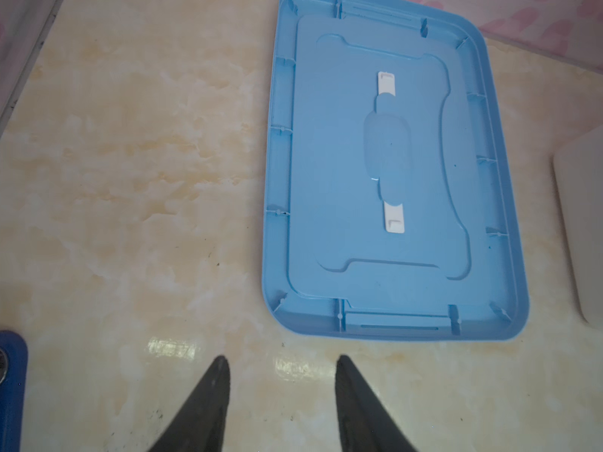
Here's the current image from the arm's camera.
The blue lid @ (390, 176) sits 10.1 inches from the camera.
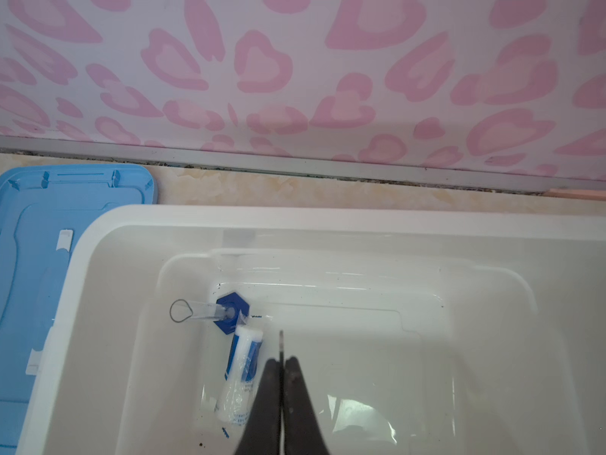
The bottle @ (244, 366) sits 9.9 inches from the camera.
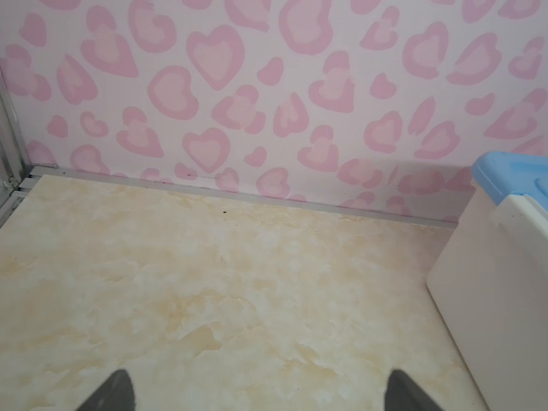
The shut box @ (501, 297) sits 12.9 inches from the camera.
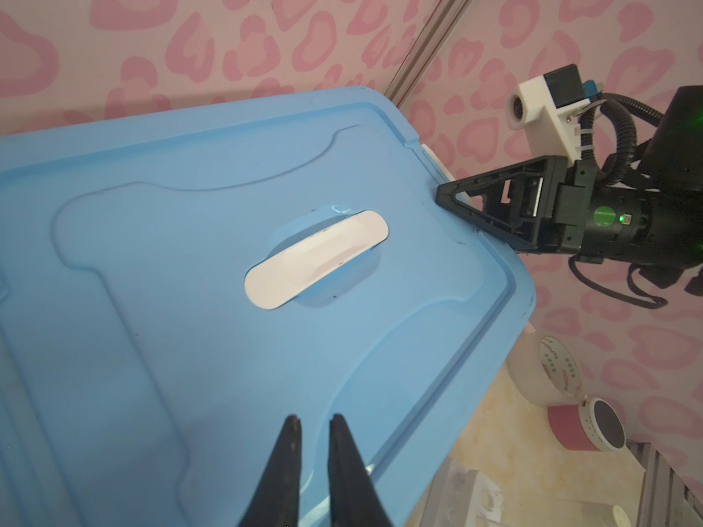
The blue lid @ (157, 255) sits 5.2 inches from the camera.
